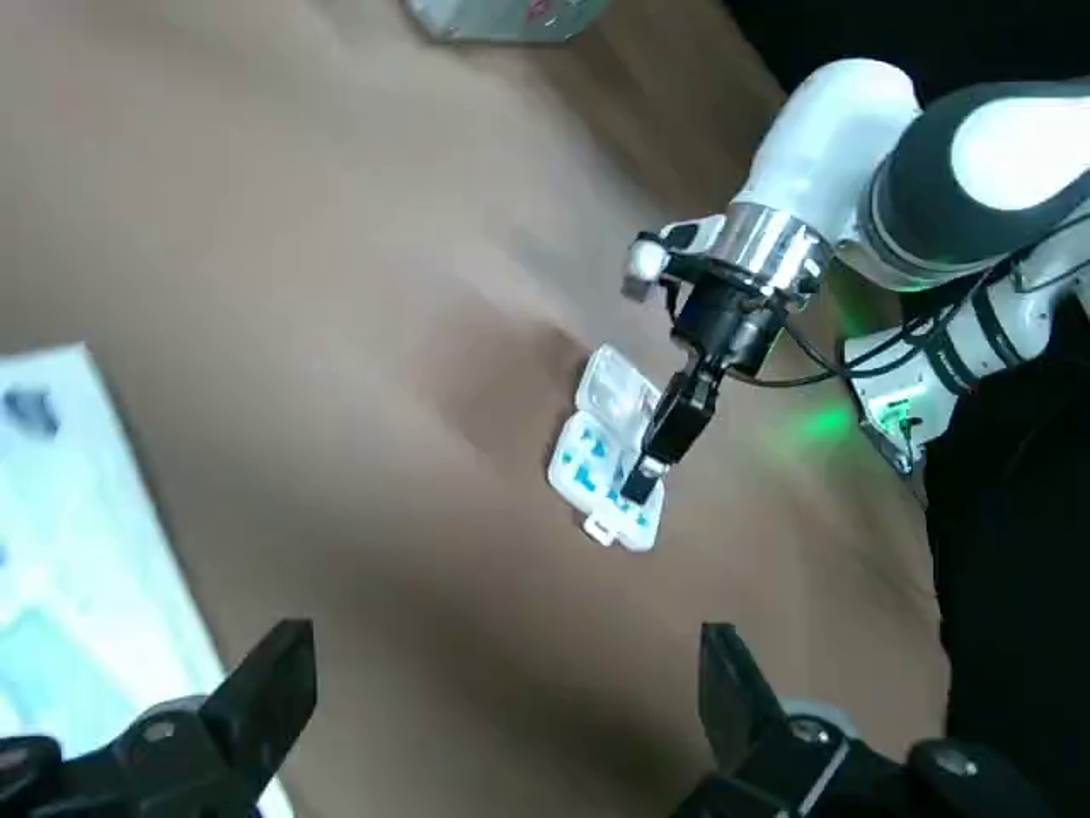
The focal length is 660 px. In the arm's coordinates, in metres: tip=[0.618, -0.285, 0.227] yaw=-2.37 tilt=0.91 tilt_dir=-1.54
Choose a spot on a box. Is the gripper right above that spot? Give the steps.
Box: pixel (605, 462)
Spot straight below the gripper: (224, 698)
Gap right in the picture ≈ 0.244 m
Gap up in the picture ≈ 0.191 m
Picture right, in the arm's axes = (cos(yaw), sin(yaw)) = (cos(-2.37), sin(-2.37)) = (-0.717, -0.697)
Picture up, in the arm's axes = (-sin(yaw), cos(yaw)) = (0.697, -0.717)
Move = gap right × picture right + gap up × picture up = 0.244 × (-0.717, -0.697) + 0.191 × (0.697, -0.717) = (-0.042, -0.307) m
Target = tip + move = (0.618, -0.285) + (-0.042, -0.307) = (0.576, -0.592) m
Distance to move = √((-0.042)² + (-0.307)²) = 0.310 m
Lined up (within 0.02 m)? 0.310 ≥ 0.02, so no
